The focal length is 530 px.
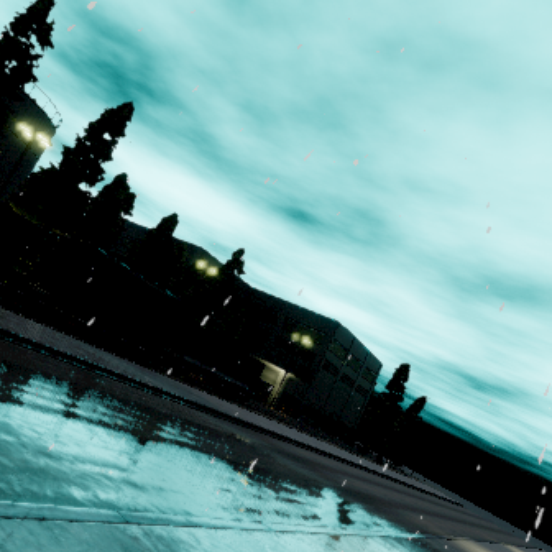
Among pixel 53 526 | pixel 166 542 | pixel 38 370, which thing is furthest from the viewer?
pixel 38 370

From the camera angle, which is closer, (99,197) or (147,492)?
(147,492)

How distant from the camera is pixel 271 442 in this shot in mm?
33709

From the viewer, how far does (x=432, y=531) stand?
113 feet

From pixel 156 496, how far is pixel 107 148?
33.7 m

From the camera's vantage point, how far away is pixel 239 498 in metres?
14.8

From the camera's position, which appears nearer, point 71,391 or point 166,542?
point 166,542

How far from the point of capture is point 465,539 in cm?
3732

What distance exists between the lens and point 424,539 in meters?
26.1

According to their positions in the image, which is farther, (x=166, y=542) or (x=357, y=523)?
(x=357, y=523)

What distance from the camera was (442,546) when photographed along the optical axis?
2745cm

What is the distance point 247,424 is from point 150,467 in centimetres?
2255

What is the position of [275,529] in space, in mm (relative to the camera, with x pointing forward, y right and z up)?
(12537, -186, -5609)

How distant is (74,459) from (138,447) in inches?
153

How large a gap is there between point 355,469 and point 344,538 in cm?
3615

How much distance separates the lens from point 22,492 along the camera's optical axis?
24.6 feet

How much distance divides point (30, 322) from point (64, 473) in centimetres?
1678

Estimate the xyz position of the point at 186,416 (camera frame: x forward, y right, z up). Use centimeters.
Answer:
(2441, -432, -636)

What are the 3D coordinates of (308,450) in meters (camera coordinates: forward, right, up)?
(42.19, 1.86, -12.99)

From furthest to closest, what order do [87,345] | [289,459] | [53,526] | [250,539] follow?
[289,459] > [87,345] > [250,539] > [53,526]

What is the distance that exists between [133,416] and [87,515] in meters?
10.5

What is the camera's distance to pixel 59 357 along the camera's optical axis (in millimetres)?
20276

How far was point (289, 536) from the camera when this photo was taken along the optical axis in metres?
12.8
